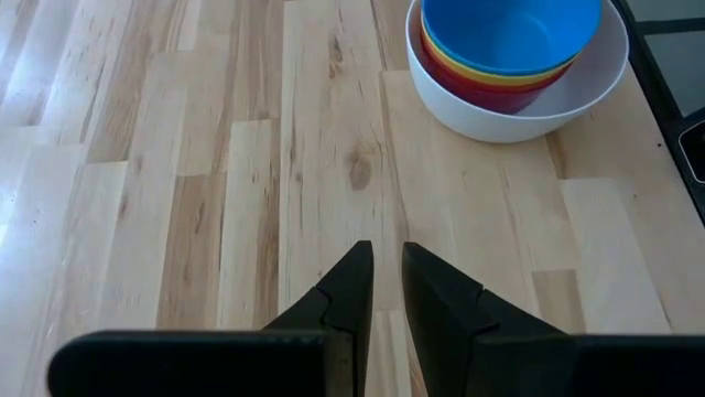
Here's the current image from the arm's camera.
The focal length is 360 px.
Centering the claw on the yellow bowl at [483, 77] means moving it 8 centimeters to the right and 5 centimeters up.
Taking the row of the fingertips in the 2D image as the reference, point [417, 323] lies below it.
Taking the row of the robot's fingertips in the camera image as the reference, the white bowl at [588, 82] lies above it.
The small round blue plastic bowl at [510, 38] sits 26 centimeters from the gripper's fingertips.
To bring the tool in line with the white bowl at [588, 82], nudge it right.
